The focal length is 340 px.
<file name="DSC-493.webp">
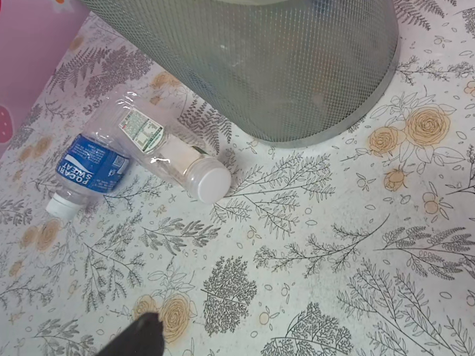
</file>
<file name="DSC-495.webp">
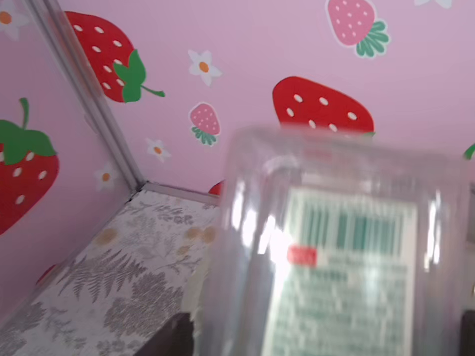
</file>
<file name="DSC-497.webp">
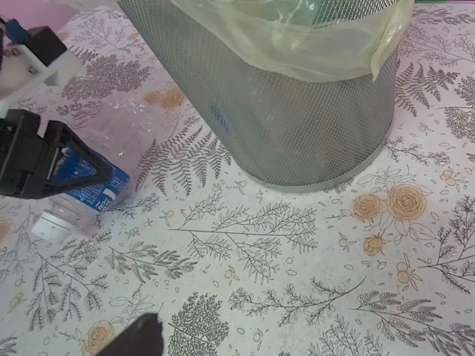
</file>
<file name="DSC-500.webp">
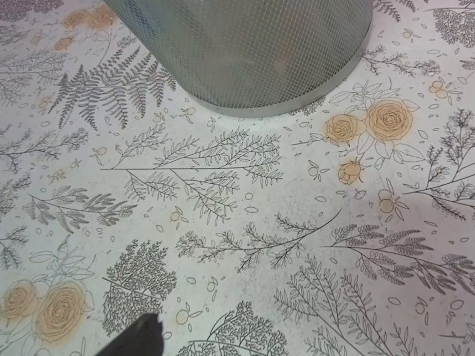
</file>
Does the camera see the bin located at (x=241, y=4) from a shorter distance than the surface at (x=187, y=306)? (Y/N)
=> Y
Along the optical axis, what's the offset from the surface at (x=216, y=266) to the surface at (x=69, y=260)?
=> 5.1 centimetres
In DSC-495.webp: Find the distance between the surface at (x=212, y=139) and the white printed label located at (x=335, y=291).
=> 63.0 centimetres
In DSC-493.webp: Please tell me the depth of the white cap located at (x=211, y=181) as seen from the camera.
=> 34.8 centimetres
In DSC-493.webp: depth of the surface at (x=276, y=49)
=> 22.6 centimetres
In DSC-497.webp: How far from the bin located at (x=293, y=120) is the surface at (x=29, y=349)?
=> 33.6 centimetres
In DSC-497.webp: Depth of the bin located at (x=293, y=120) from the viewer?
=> 26.1 centimetres
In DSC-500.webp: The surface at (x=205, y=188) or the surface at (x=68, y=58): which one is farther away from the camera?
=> The surface at (x=68, y=58)
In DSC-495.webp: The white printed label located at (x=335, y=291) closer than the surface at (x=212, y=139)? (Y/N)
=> Y
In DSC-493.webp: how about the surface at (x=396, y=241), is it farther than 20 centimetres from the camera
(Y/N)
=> Y
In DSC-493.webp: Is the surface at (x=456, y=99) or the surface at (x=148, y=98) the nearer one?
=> The surface at (x=456, y=99)
